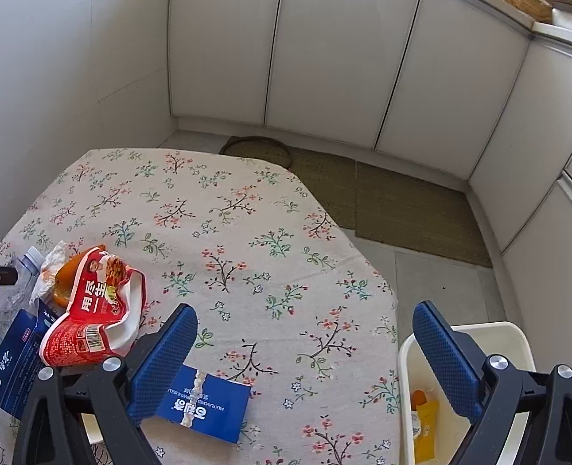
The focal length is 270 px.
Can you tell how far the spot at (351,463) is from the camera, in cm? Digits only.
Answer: 17.0
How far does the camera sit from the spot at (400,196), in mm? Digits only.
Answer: 880
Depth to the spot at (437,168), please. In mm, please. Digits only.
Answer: 892
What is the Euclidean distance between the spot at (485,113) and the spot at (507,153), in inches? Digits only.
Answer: 6.5
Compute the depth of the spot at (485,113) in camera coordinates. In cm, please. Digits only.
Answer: 68.0
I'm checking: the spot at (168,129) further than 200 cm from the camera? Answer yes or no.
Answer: no
